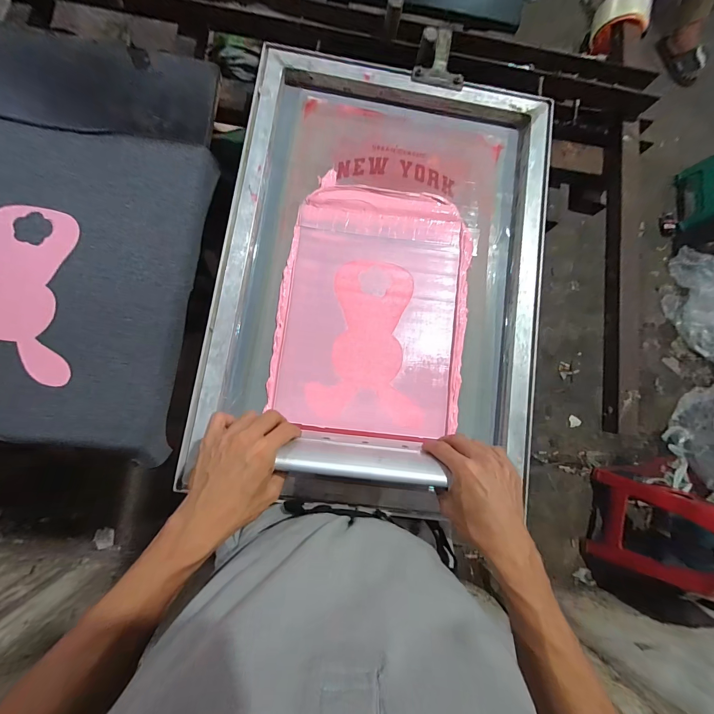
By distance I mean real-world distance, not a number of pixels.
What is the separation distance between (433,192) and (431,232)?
6.8 centimetres

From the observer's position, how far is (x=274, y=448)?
0.325m

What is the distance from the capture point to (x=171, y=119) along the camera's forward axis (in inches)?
19.69

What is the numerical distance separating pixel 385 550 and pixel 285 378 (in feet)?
0.850

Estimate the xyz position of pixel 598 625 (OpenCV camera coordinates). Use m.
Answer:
(0.849, 0.943, 1.147)

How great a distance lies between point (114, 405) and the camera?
0.449 m

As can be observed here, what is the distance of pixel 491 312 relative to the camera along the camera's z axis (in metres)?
0.506

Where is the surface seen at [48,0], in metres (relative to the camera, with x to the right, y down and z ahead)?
(-0.513, -0.593, 0.542)

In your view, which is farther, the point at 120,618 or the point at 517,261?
the point at 517,261

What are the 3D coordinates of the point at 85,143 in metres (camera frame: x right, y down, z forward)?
(-0.409, -0.321, 0.491)

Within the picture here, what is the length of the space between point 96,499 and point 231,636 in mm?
1503

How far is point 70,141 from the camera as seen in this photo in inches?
19.19

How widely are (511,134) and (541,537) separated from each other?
1516 mm

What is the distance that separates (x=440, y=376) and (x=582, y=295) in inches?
55.57

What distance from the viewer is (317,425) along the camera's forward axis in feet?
1.509

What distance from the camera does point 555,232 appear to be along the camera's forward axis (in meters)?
1.549

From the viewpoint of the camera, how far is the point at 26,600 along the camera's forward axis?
0.924 meters

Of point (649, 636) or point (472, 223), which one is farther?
point (649, 636)

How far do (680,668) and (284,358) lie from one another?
1.356m

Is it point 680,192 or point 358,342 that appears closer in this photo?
point 358,342

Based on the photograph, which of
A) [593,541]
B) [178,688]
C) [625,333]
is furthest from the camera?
[625,333]

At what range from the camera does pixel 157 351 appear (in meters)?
0.452

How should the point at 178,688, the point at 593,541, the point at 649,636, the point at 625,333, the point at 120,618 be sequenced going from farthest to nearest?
the point at 625,333
the point at 593,541
the point at 649,636
the point at 120,618
the point at 178,688
